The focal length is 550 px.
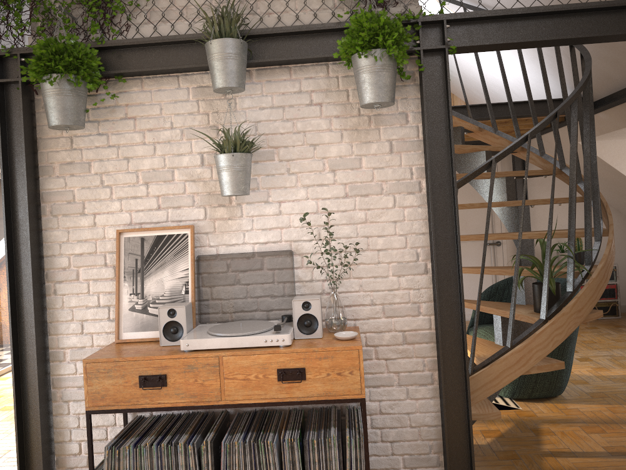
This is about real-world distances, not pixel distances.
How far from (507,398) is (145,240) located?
3.15 metres

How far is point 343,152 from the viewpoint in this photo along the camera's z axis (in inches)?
114

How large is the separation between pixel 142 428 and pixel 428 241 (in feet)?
5.59

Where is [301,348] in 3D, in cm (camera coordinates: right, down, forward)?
(-5, 50, 249)

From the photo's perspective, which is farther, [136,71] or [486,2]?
[486,2]

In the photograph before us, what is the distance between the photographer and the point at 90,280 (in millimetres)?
2984

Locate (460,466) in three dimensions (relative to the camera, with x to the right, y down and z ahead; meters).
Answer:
(0.75, 1.18, 2.88)

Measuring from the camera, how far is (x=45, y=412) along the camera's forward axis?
9.76ft

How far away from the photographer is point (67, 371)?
3.01 meters

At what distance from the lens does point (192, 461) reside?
254cm

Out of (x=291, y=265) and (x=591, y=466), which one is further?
(x=591, y=466)

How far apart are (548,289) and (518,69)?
3.04 m

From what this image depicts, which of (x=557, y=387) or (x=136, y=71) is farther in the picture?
(x=557, y=387)

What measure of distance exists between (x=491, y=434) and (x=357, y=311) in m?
1.62

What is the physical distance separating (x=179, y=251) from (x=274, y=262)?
19.6 inches

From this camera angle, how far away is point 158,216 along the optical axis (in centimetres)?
295

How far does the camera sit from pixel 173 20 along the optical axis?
291 cm

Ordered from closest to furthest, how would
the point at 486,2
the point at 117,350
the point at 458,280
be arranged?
the point at 117,350 → the point at 458,280 → the point at 486,2

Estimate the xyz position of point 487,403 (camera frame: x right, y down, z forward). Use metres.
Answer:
(0.98, 0.95, 3.17)

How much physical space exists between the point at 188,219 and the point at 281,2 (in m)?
1.25

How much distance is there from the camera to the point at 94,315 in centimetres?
299

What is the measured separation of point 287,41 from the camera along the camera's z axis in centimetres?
284

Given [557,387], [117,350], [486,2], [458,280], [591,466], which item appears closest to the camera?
[117,350]
